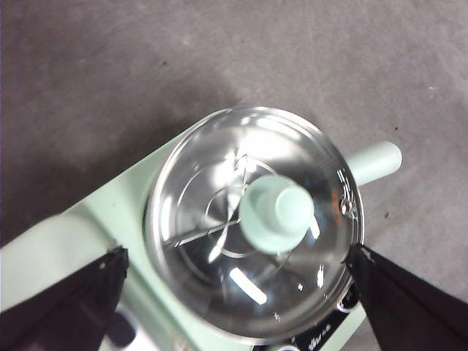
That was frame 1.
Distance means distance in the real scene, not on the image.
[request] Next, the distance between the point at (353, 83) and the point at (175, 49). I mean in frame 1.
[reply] 24.5 cm
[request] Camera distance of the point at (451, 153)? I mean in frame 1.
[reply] Roughly 49.4 cm from the viewpoint.
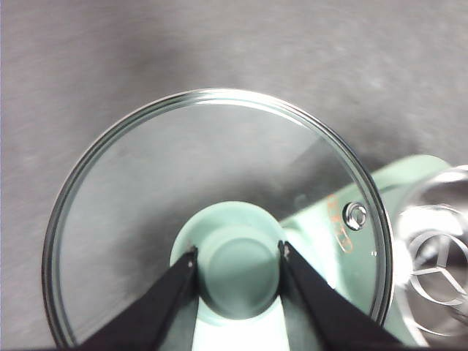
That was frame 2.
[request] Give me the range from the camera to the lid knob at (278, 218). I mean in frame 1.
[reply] About 18.8 cm from the camera.
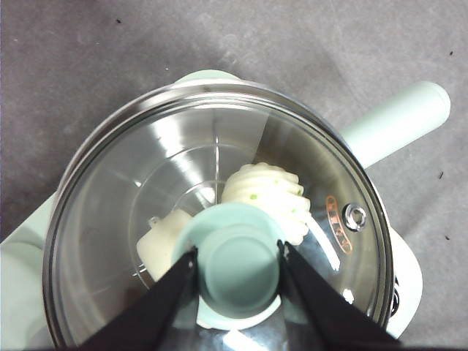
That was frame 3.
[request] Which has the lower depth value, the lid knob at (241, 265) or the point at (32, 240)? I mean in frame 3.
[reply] The lid knob at (241, 265), I think.
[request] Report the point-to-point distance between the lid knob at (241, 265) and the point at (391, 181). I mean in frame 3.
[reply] Approximately 26.4 cm.
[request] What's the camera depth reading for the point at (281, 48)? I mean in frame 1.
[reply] 43.5 cm, roughly.
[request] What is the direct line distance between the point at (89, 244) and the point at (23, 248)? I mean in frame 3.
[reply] Around 8.5 cm.
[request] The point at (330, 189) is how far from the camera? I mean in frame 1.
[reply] It's 25.4 cm away.
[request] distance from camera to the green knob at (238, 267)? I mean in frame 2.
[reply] Depth: 10.5 cm.
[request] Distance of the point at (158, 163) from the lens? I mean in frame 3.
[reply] It's 17.2 cm away.
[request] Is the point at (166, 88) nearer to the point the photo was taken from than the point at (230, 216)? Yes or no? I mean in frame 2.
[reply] no
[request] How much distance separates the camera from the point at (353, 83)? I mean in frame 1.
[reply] About 46.2 cm.
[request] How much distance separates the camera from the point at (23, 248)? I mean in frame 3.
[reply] I'd estimate 21.2 cm.
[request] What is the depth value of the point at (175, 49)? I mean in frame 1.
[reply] It's roughly 38.9 cm from the lens.
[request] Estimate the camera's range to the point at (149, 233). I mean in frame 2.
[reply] Estimated at 34.4 cm.
